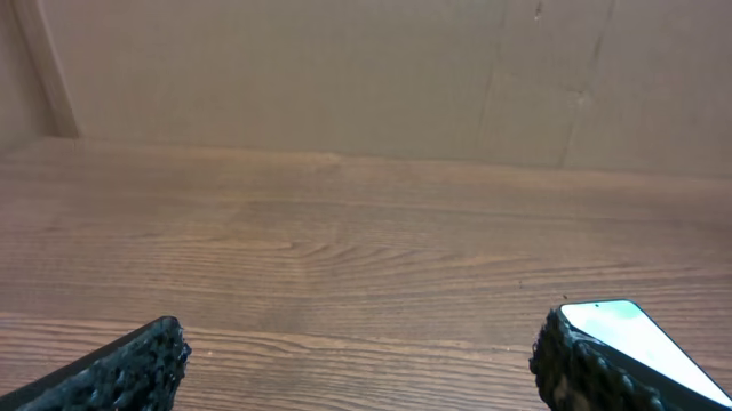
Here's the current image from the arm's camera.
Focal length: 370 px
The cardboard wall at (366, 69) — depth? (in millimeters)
550 mm.
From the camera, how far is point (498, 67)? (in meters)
0.543 m.
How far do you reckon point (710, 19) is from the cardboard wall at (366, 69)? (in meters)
0.476 m.
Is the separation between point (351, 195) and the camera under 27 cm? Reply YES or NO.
NO.
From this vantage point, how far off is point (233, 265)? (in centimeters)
36.6 cm.
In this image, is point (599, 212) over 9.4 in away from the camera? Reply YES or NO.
YES.
